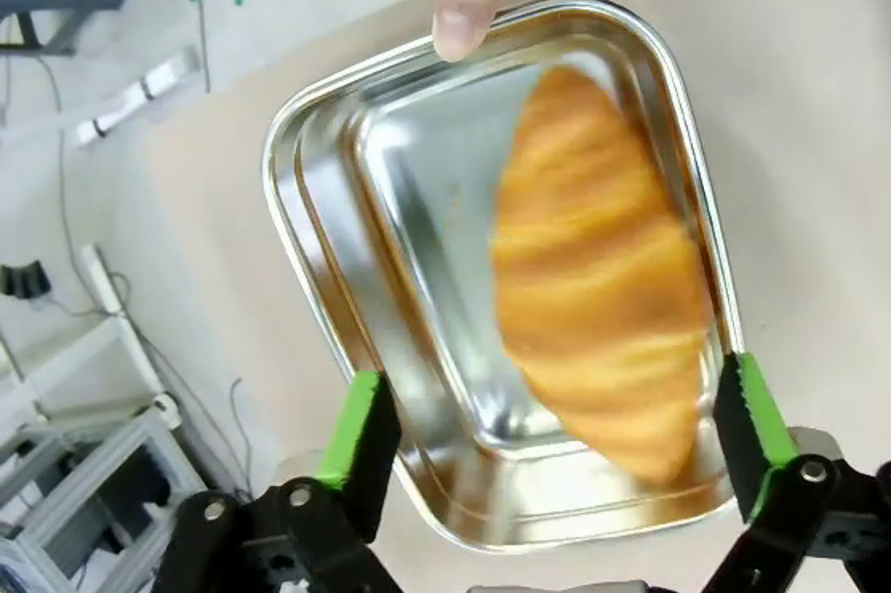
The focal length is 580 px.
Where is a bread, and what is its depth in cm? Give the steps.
Location: (599, 277)
Edge pixels: (496, 285), (701, 268)
Apparent span = √((701 - 496)² + (285 - 268)²) = 206 px
True span ≈ 6.3 cm
Depth = focal length × true span / apparent span = 580 × 6.3 / 206 = 17.7 cm
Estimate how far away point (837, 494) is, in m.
0.084
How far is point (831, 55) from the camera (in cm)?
17.8
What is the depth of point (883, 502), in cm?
7.8
